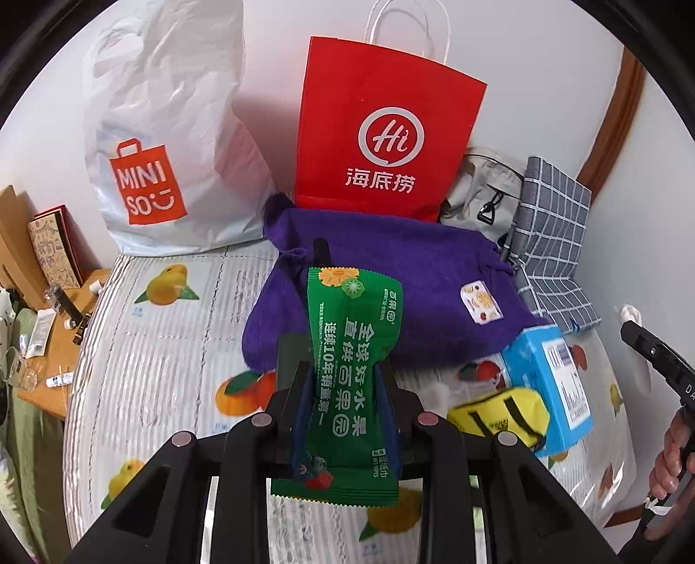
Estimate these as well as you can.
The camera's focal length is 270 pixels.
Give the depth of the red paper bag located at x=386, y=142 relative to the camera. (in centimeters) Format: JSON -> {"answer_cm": 28.9}
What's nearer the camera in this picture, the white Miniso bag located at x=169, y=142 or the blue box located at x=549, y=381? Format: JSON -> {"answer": "white Miniso bag"}
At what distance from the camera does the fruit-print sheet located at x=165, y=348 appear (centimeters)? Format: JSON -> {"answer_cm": 23.5}
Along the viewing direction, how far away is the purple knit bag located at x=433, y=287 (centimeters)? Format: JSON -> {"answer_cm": 35.1}
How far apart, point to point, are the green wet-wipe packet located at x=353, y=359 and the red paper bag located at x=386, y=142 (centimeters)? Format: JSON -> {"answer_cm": 28.7}
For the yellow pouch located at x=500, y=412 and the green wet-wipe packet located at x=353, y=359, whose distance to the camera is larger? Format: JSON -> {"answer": "yellow pouch"}
